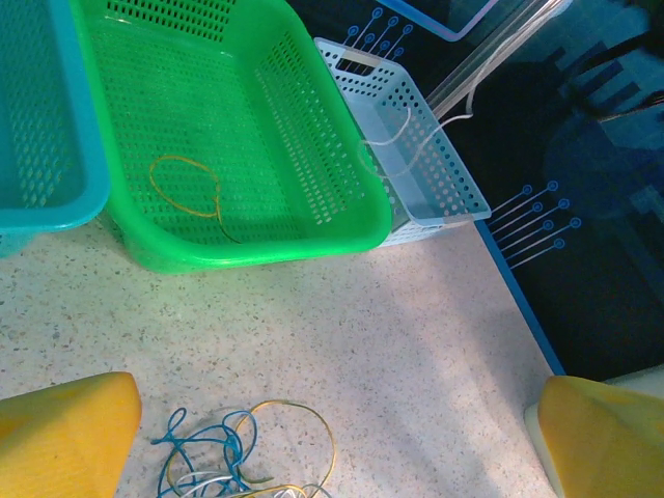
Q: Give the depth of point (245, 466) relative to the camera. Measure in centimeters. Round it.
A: 30 centimeters
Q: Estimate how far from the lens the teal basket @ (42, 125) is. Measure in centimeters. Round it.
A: 27 centimeters
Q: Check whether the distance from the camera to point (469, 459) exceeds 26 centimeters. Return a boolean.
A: true
